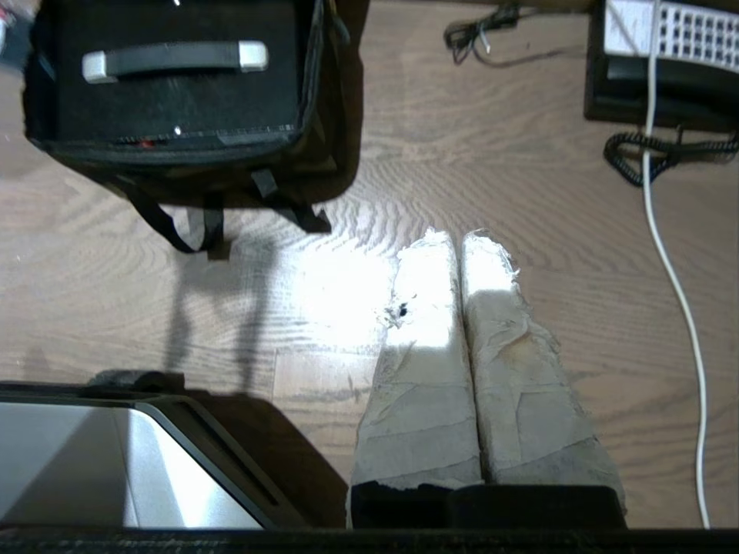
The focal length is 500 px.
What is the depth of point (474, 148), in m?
0.69
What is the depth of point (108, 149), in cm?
51.3
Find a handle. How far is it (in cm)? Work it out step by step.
Position in the image: (169, 56)
Endpoints: (81, 67), (267, 52)
Span in pixels = sqrt((267 - 81)**2 + (67 - 52)**2) = 187 px
True span ~ 20.3 cm
Distance from the camera = focal length * true span / span in pixels = 500 * 20.3 / 187 = 54.3 cm
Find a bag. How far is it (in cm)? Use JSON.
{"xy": [183, 95], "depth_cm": 53.6}
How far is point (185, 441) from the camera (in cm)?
40.6
